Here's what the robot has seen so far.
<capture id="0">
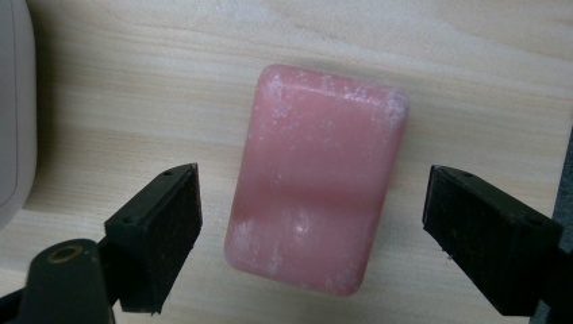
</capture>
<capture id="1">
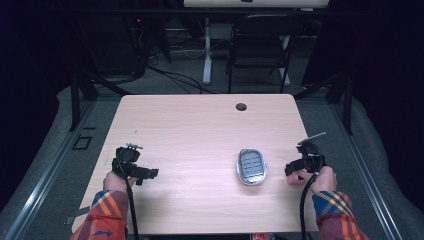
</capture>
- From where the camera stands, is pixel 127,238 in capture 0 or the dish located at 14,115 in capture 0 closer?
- Should be pixel 127,238 in capture 0.
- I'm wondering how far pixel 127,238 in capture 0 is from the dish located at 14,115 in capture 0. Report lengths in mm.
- 86 millimeters
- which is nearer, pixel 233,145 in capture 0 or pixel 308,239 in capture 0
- It looks like pixel 308,239 in capture 0 is nearer.
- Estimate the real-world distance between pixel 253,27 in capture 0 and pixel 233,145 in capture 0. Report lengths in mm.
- Just about 51 millimeters.
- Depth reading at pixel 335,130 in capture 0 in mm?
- Its depth is about 79 millimeters.
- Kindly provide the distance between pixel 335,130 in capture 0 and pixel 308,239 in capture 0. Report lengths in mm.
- About 31 millimeters.
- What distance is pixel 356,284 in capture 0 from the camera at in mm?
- 83 millimeters or so.
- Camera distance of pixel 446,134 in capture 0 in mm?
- It's 120 millimeters away.
